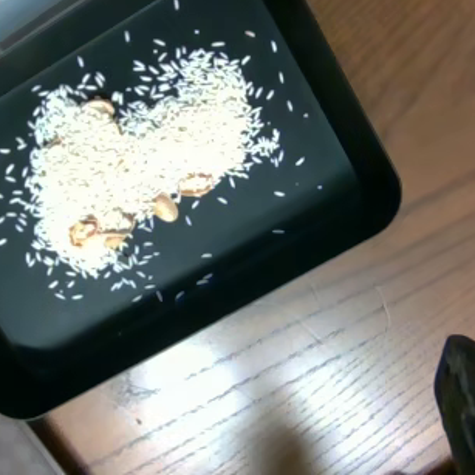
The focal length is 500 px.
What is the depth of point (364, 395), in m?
0.334
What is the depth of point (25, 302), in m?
0.327
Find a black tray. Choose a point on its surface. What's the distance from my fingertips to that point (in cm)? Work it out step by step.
Where the fingertips would meet: pixel (181, 378), depth ≈ 9.5 cm
Black tray: pixel (41, 344), depth ≈ 33.2 cm
Forward = object depth - fingertip depth = 33.2 - 9.5 = 23.7 cm
Right of the fingertips ≈ -9.4 cm
Down from the fingertips ≈ 6.5 cm
Distance = √(forward² + right² + down²) = √(23.7² + (-9.4)² + 6.5²) = 26.3 cm
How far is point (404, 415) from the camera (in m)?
0.335
